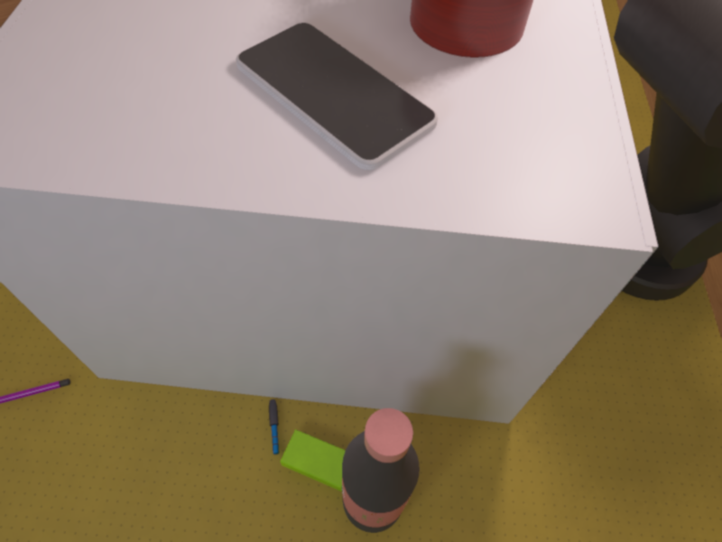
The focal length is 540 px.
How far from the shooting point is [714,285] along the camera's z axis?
1410 mm

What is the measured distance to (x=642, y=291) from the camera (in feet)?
2.138

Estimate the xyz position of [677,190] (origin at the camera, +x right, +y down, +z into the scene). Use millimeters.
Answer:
(307, -78, 528)

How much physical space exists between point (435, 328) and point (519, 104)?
0.563ft

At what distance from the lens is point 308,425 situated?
1.884 feet

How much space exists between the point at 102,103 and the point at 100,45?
2.52 inches

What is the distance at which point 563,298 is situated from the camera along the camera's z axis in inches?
14.20

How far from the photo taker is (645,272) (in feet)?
2.123

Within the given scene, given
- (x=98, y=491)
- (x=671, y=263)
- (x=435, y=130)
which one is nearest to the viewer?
(x=435, y=130)

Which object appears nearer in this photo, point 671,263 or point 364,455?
point 364,455

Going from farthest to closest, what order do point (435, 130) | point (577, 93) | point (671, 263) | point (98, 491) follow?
point (671, 263), point (98, 491), point (577, 93), point (435, 130)

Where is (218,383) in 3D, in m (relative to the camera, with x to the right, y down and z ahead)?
(-0.149, 0.118, 0.571)

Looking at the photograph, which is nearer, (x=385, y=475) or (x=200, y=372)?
(x=385, y=475)

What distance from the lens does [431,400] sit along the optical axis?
54.7 centimetres

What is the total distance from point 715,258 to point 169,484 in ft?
4.862

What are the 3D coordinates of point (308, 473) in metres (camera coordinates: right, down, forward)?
(-0.052, 0.198, 0.532)

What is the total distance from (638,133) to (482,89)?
0.564 m

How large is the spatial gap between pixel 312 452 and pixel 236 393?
0.110m

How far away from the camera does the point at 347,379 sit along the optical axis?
52.4cm

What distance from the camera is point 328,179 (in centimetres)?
33.2

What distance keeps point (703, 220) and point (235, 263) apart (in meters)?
0.469

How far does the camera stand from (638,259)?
1.039 feet

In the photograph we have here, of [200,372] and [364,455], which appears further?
[200,372]
